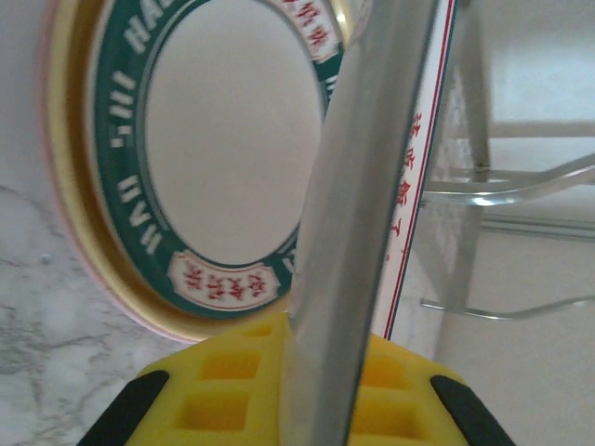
sensor-to-point at (x=32, y=186) distance = 12.5cm
sensor-to-point at (x=284, y=19) distance = 19.4cm
sensor-to-point at (x=36, y=190) distance = 12.6cm
